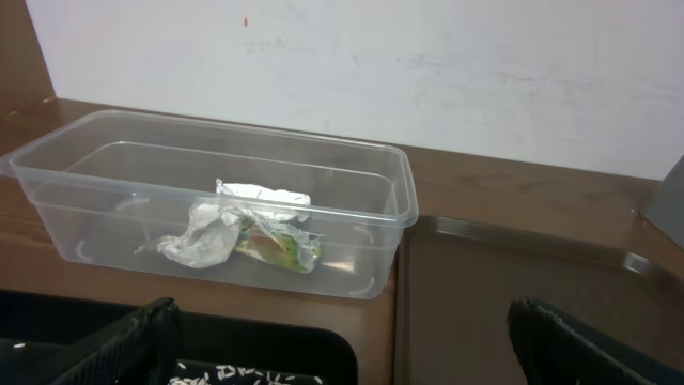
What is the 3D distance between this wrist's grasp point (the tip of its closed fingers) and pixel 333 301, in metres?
0.217

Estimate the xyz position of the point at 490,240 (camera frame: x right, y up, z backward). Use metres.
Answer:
(0.169, -0.055, -0.403)

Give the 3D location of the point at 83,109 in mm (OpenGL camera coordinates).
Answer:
(-459, 147, -605)

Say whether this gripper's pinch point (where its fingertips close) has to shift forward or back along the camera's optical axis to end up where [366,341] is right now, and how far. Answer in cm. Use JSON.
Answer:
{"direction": "forward", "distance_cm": 17.8}

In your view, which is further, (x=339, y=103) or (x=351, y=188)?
(x=339, y=103)

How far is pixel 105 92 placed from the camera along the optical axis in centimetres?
61.4

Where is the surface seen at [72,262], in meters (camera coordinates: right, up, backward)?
(-0.244, -0.062, -0.308)

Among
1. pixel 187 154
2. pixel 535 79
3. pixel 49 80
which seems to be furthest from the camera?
pixel 49 80

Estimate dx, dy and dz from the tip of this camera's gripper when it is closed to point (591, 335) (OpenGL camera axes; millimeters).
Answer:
(51, 5, 26)

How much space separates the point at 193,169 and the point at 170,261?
0.391 ft

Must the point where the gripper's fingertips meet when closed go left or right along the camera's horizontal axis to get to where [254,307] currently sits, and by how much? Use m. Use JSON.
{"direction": "left", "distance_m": 0.074}

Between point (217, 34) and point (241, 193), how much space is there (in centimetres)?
37.4

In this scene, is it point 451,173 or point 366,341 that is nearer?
point 366,341

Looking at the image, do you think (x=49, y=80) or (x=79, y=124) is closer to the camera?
(x=79, y=124)

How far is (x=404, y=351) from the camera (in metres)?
0.267

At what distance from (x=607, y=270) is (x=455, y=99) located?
32.5 cm

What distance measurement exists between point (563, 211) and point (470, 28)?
299mm

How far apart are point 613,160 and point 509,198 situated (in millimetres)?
267

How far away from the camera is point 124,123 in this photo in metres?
0.355

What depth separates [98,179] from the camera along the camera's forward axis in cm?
24.9

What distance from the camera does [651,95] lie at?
54.4 cm

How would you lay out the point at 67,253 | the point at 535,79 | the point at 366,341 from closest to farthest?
the point at 366,341, the point at 67,253, the point at 535,79

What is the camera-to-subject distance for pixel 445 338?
28.3 centimetres

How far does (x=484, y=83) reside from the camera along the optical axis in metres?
0.555

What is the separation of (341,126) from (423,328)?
1.332ft

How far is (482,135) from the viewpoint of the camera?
1.973 feet

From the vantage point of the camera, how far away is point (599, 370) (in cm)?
6.2
